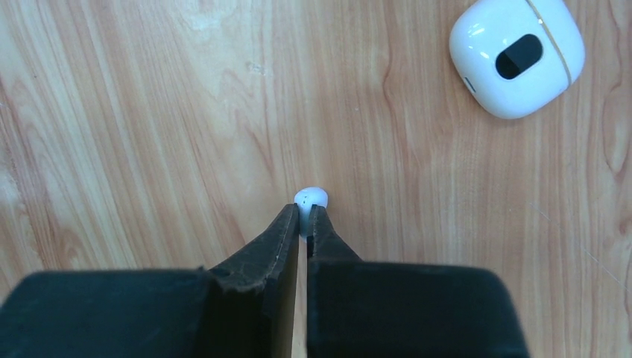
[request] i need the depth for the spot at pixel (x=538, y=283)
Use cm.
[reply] 17.6
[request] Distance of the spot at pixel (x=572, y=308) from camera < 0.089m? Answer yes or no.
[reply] No
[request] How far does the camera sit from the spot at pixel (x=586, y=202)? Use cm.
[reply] 16.6
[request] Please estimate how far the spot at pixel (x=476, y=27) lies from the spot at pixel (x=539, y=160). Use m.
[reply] 0.078
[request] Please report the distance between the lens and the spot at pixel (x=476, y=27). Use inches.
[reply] 5.1
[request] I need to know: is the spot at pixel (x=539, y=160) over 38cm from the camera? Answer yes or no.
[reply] No
